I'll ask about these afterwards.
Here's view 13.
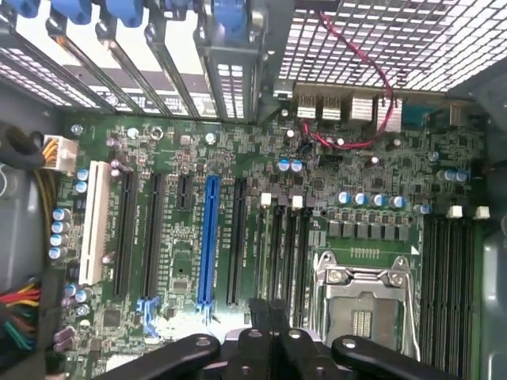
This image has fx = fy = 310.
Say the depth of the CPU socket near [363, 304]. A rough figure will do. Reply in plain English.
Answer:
Relative to the camera, the CPU socket near [363, 304] sits at a depth of 227 mm.
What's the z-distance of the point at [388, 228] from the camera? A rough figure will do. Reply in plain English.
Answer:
The point at [388, 228] appears at a camera distance of 227 mm.
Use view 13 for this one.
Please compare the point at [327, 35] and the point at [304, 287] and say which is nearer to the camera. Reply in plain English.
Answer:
Weighing the point at [327, 35] against the point at [304, 287] for camera distance, the nearer is the point at [327, 35].
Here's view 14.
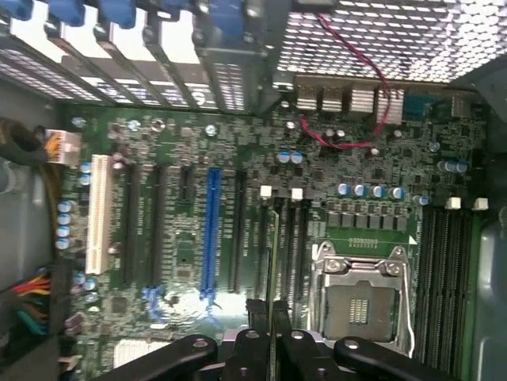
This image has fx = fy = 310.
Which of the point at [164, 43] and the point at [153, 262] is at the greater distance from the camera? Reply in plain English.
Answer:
Comparing the point at [164, 43] with the point at [153, 262], the object at greater depth is the point at [153, 262].
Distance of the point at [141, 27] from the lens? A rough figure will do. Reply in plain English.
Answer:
The depth of the point at [141, 27] is 126 mm.
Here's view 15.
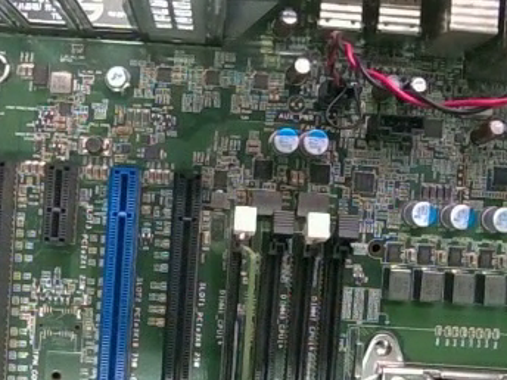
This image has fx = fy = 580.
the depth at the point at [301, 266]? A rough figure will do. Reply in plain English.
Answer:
The distance from the camera to the point at [301, 266] is 189 mm.
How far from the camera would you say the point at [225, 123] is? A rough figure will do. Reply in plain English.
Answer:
The z-distance from the camera to the point at [225, 123] is 192 mm.
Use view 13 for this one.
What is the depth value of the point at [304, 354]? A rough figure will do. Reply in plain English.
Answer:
The estimated depth of the point at [304, 354] from the camera is 87 mm.
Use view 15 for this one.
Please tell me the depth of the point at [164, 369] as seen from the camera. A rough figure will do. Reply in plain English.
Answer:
The point at [164, 369] has a depth from the camera of 186 mm.
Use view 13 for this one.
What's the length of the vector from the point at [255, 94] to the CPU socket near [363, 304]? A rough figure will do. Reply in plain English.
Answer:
Going straight from the point at [255, 94] to the CPU socket near [363, 304] covers 166 mm.
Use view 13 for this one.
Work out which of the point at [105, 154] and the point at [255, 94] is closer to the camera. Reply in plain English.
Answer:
Of the point at [105, 154] and the point at [255, 94], nearest the camera position is the point at [255, 94].
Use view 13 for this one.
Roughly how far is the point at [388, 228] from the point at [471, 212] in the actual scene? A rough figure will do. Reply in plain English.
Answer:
The vector from the point at [388, 228] to the point at [471, 212] has a length of 60 mm.
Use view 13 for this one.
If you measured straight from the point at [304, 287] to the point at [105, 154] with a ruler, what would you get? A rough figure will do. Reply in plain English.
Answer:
The segment joining the point at [304, 287] and the point at [105, 154] has a length of 177 mm.
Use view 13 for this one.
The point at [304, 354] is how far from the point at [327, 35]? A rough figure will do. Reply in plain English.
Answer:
The distance of the point at [327, 35] from the point at [304, 354] is about 135 mm.
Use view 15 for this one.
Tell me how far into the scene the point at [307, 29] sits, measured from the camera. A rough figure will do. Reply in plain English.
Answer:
In camera coordinates, the point at [307, 29] has a depth of 190 mm.
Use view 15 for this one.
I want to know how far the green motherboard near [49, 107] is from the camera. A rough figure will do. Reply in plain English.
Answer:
From the lens, the green motherboard near [49, 107] is about 187 mm away.
